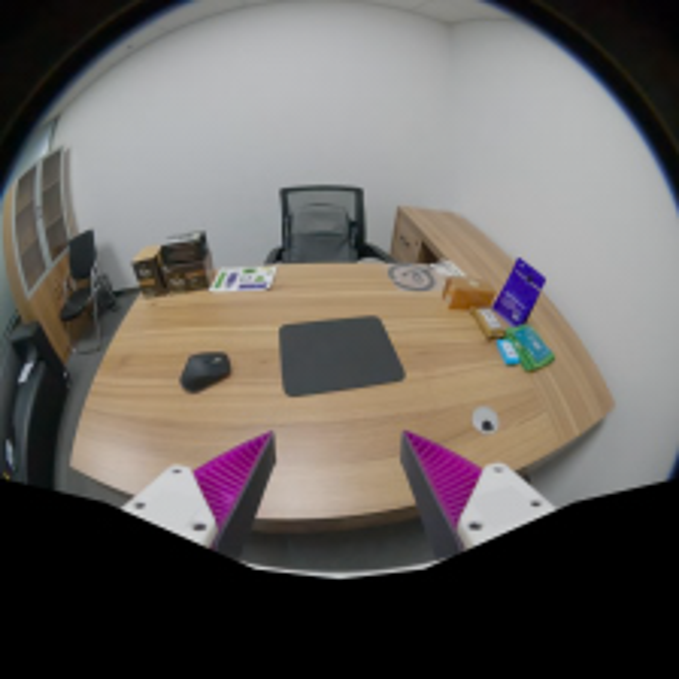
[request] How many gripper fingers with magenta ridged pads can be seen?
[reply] Two.
[request] Please estimate how far the dark mouse mat at <337, 356> lies from the black office chair at <319, 225>.
[reply] about 0.801 m
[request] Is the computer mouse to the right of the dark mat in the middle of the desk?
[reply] No, it's to the left.
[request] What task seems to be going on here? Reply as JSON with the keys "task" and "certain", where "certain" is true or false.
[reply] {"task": "possibly moving the mouse onto the mouse pad", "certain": false}
[request] distance from camera to the dark mouse mat at <337, 356>?
[reply] about 0.583 m
